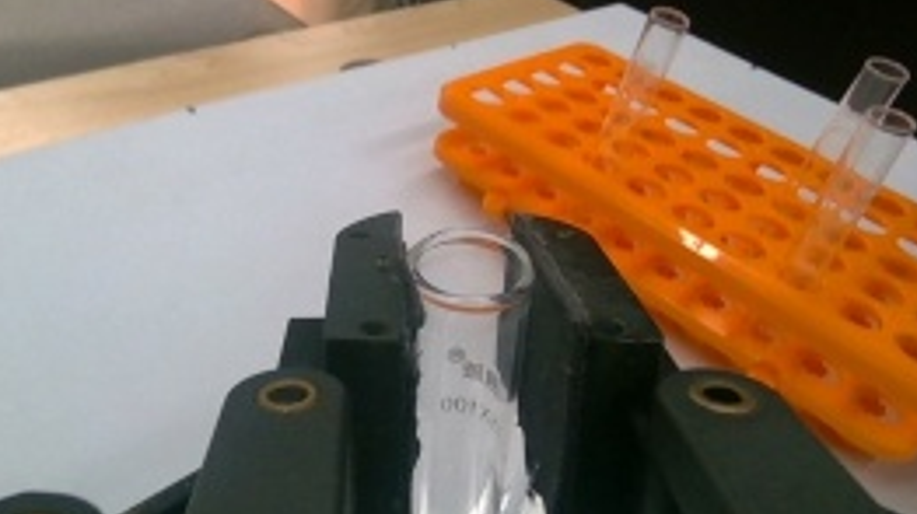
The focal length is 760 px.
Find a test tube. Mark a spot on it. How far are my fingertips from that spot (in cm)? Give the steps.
Where the fingertips would meet: at (448, 282), depth ≈ 11.2 cm
Test tube: at (883, 127), depth ≈ 23.2 cm
Forward = object depth - fingertip depth = 23.2 - 11.2 = 12.0 cm
Right of the fingertips ≈ 14.5 cm
Down from the fingertips ≈ -4.6 cm
Straight-line distance = √(forward² + right² + down²) = √(12.0² + 14.5² + (-4.6)²) = 19.4 cm
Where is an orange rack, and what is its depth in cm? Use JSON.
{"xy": [883, 347], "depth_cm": 25.4}
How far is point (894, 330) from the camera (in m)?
0.261
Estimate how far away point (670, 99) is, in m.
0.394
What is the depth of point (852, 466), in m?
0.277
